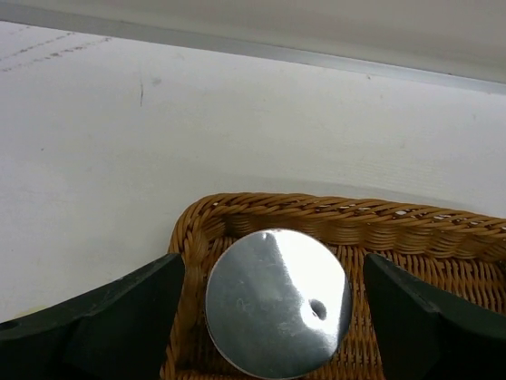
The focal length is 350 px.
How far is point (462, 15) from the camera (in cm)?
32.2
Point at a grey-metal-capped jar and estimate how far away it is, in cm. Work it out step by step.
Location: (278, 299)
Edge pixels: (278, 229), (278, 379)
Apparent size = 379 - 229 = 150 px
Real size: about 5.6 cm
Distance = focal length * real size / apparent size = 350 * 5.6 / 150 = 13.1 cm
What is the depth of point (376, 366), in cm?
27.4
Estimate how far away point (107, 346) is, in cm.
8.8
